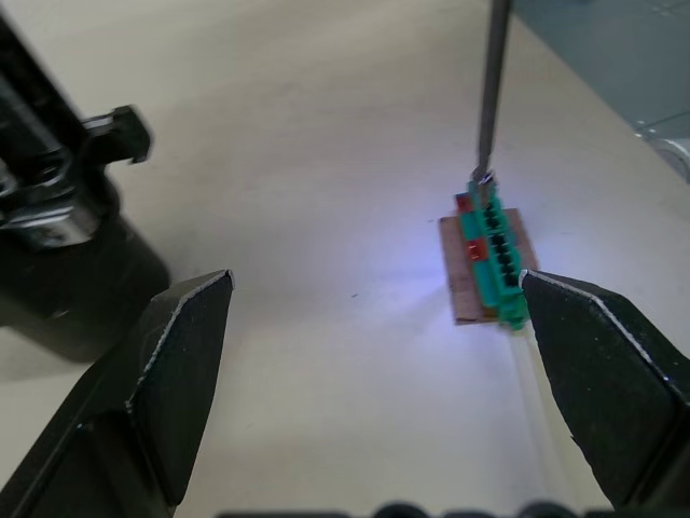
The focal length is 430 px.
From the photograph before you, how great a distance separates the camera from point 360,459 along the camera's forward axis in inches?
4.11

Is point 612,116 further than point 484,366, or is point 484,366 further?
point 612,116

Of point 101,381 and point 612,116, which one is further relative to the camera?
point 612,116

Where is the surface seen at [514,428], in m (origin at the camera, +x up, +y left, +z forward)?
(-0.040, -0.041, 0.102)

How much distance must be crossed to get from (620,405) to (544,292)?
0.033 m

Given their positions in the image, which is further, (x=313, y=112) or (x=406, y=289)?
(x=313, y=112)

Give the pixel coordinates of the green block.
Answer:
(487, 264)

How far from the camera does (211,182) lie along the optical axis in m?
0.174

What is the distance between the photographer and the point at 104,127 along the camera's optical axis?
109mm

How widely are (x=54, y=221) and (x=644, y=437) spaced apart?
116mm

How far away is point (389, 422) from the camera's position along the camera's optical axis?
0.109 meters

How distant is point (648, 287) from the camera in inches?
4.60

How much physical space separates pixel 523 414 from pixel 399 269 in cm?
5.4

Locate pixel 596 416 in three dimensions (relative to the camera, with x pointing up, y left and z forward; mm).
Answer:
(-26, -43, 73)

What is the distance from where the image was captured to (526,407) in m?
0.104

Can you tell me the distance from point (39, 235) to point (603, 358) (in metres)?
0.115

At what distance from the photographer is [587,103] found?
0.538 feet

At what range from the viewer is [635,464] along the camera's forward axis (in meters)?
0.065
